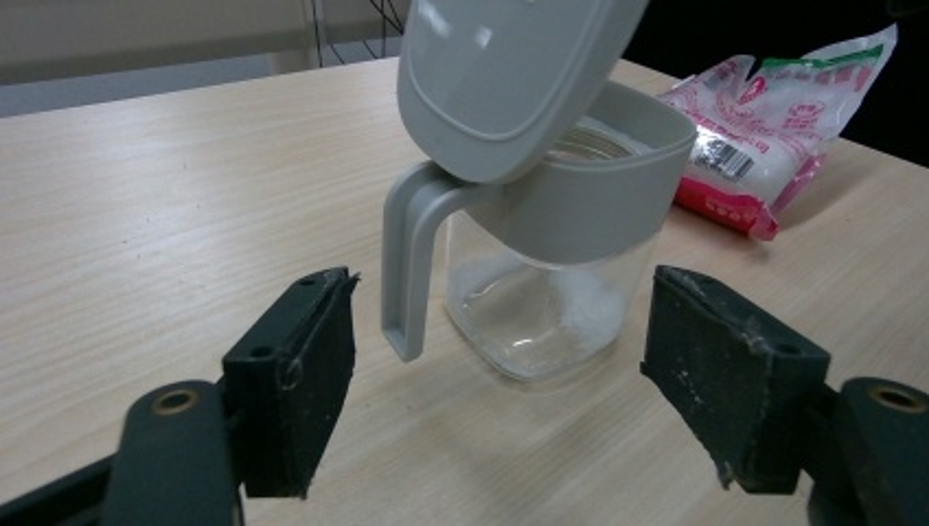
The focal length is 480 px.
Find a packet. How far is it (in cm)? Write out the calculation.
Pixel: (770, 117)
Opposite edges: (713, 68), (829, 142)
Size in the image = √((829 − 713)² + (142 − 68)²) = 138 px
Physical size ≈ 9.6 cm
Depth = focal length × physical size / size in the image = 480 × 9.6 / 138 = 33.4 cm
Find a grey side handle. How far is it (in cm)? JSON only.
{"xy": [430, 193], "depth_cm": 14.7}
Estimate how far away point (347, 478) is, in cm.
16.6
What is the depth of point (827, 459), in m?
0.063
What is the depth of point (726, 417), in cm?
7.6
